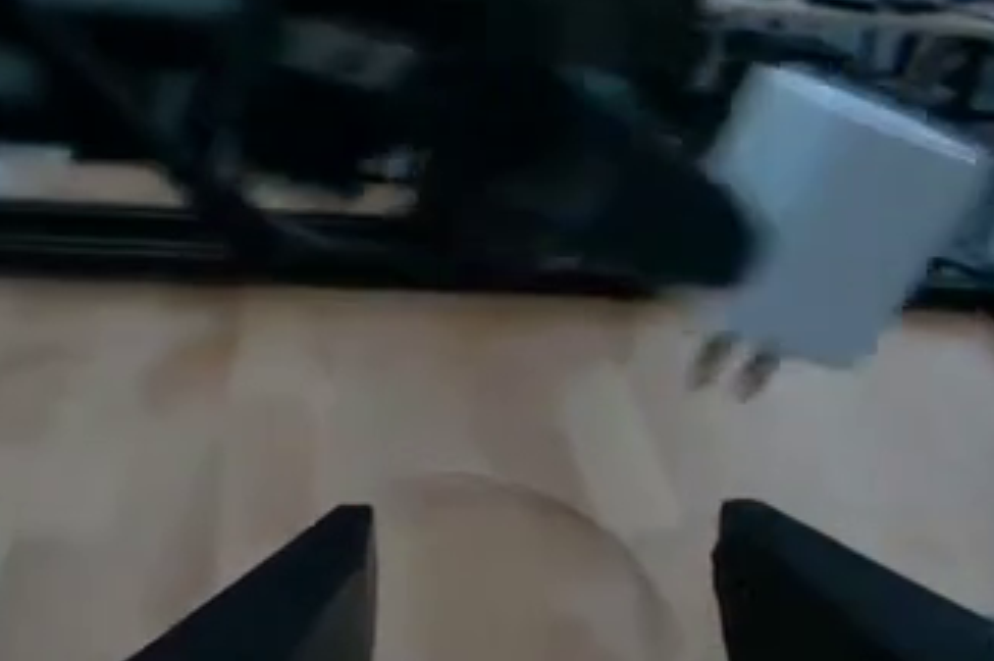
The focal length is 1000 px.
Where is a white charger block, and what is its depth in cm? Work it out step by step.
Position in the image: (848, 172)
Opposite edges: (755, 354), (881, 102)
Apparent size = √((881 - 755)² + (354 - 102)²) = 282 px
Real size ≈ 4.6 cm
Distance from the camera = focal length × real size / apparent size = 1000 × 4.6 / 282 = 16.3 cm
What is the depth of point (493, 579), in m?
0.424
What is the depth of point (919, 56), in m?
3.324
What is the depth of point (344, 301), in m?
0.612
